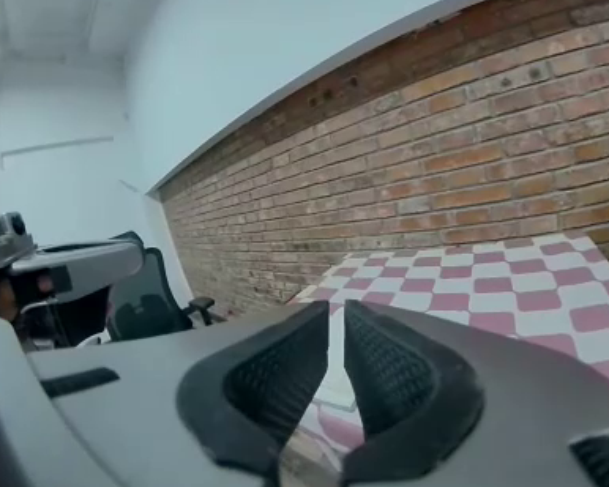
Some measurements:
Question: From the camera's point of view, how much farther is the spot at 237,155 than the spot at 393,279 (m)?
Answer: 0.58 m.

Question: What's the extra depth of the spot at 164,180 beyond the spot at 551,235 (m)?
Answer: Roughly 1.45 m.

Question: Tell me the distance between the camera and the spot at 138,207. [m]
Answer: Estimated at 2.36 m.

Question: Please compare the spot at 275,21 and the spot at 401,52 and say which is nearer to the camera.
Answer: The spot at 401,52 is closer to the camera.

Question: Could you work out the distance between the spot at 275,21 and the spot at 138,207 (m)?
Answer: ~2.47 m

